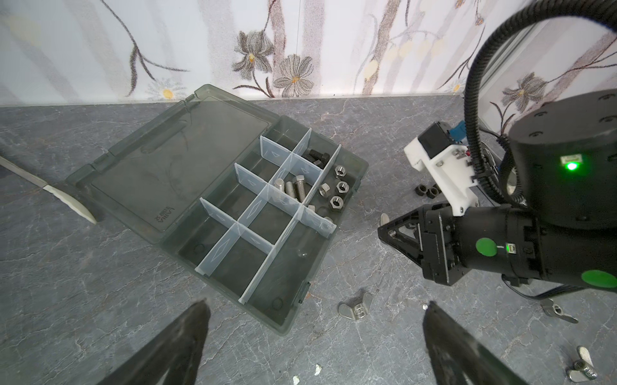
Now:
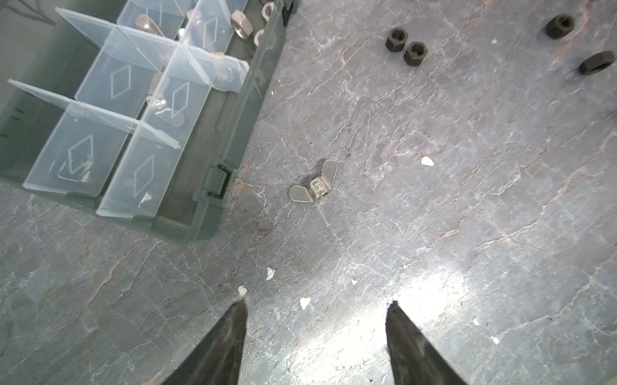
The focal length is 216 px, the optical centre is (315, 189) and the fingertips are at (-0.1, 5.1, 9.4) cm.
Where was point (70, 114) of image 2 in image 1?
[232, 229]
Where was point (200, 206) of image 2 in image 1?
[293, 309]
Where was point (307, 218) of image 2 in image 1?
[347, 331]
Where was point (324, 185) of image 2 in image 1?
[364, 309]
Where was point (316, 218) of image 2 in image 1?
[353, 333]
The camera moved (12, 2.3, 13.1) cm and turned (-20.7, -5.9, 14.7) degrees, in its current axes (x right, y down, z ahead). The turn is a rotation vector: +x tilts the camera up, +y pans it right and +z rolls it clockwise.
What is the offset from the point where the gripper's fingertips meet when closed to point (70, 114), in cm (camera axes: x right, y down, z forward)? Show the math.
In image 1: (232, 229)
Lens distortion: small
Corrected for the turn = (232, 229) rotated by (20.7, 5.9, -14.7) degrees = (260, 167)
Shift in x = 260 − 70 = 190 px
Pixels from centre = 260 − 315 = -55 px
Depth = (focal length × move right − pixels from centre × move ahead) ÷ shift = (216 × 12 − (-55) × 13.1) ÷ 190 = (2592 − (-720.5)) ÷ 190 = 3312.5 ÷ 190 = 17.4 cm
Right of the camera ≈ -19.8 cm
Down from the camera ≈ -5.7 cm
Offset = (right, down, depth) − fingertips = (-19.8, -5.7, 17.4) − (-0.1, 5.1, 9.4) = (-19.7, -10.8, 8.0) cm
Would the fingertips close on that exact spot? no
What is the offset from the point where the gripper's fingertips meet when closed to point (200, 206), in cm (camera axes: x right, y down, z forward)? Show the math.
In image 1: (293, 309)
Lens distortion: small
Corrected for the turn = (293, 309) rotated by (20.7, 5.9, -14.7) degrees = (335, 220)
Shift in x = 335 − 200 = 135 px
Pixels from centre = 335 − 315 = 20 px
Depth = (focal length × move right − pixels from centre × move ahead) ÷ shift = (216 × 12 − 20 × 13.1) ÷ 135 = (2592 − 262) ÷ 135 = 2330 ÷ 135 = 17.3 cm
Right of the camera ≈ -9.3 cm
Down from the camera ≈ 1.2 cm
Offset = (right, down, depth) − fingertips = (-9.3, 1.2, 17.3) − (-0.1, 5.1, 9.4) = (-9.2, -3.9, 7.9) cm
Would the fingertips close on that exact spot? no
